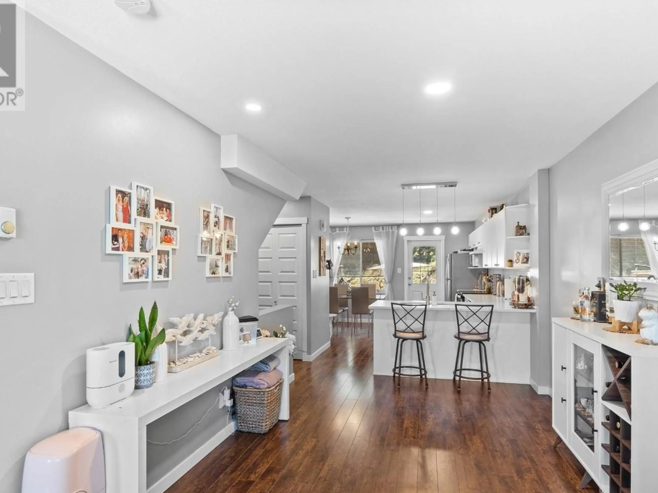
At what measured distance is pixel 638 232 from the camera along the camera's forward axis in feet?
8.38

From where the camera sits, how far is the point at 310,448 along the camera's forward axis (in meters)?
2.95

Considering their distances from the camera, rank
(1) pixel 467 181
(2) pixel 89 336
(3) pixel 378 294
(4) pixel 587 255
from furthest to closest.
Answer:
(3) pixel 378 294, (1) pixel 467 181, (4) pixel 587 255, (2) pixel 89 336

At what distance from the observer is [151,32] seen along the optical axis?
1863mm

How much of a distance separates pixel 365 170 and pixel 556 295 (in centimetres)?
239

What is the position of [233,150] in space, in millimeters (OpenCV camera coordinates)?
(-750, -751, 3238)

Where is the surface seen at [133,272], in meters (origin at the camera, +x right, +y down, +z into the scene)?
(-1.09, 0.15, 2.26)

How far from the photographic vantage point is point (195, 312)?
287 cm

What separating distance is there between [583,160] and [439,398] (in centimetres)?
264

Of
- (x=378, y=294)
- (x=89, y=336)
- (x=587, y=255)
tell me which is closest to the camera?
(x=89, y=336)

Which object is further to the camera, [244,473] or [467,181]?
[467,181]

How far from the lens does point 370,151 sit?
12.3 feet

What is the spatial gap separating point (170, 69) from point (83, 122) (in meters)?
0.53

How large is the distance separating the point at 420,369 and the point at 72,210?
13.2 ft

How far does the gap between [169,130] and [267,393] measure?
2.09m

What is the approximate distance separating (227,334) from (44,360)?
1.49m

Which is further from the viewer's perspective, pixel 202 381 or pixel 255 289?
pixel 255 289

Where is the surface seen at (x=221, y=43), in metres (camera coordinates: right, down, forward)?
(-0.50, -0.95, 1.95)

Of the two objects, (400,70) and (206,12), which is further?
(400,70)

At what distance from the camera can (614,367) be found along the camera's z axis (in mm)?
2199

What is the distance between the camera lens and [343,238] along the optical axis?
1038 cm

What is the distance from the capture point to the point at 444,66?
216 cm

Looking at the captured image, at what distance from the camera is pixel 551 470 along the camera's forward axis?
259cm
